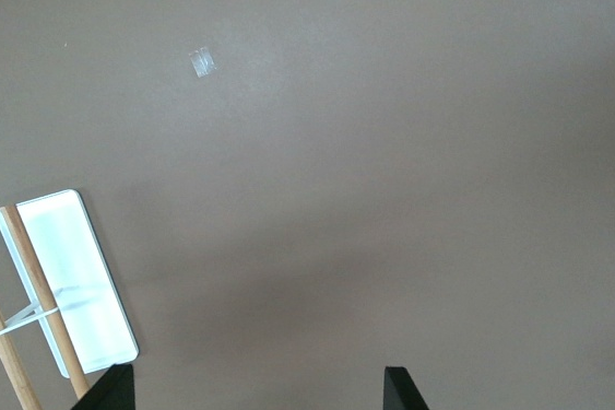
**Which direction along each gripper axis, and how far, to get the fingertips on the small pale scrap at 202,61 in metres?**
left by 0.092 meters, up by 0.214 meters, forward by 0.360 meters

